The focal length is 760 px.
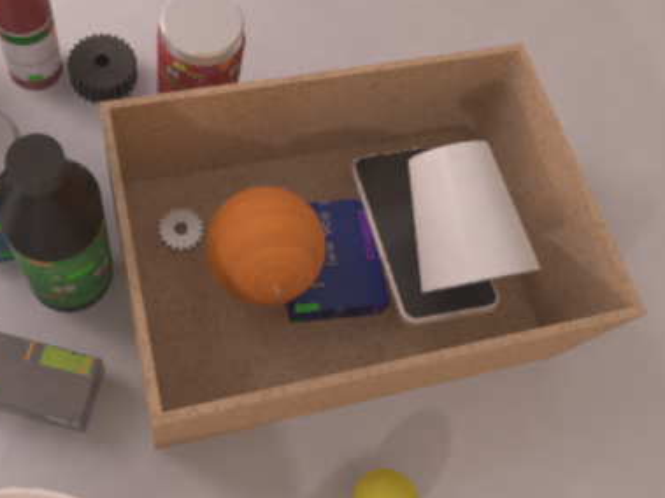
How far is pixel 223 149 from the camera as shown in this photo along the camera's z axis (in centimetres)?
56.2

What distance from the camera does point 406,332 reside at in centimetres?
57.8

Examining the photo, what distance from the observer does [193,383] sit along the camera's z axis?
0.533 meters

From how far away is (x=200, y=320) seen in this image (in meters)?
0.549

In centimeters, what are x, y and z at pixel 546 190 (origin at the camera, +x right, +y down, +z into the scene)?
(14.9, -4.3, 55.0)

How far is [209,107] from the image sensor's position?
0.497 m

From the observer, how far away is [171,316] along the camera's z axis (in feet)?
1.788

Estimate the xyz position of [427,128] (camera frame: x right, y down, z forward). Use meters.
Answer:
(0.078, -0.100, 0.629)

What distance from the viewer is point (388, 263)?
0.541 metres

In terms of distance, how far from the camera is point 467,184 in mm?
476

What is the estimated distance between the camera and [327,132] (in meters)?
0.583

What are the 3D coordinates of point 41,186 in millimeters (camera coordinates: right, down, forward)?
(-148, -31, 373)
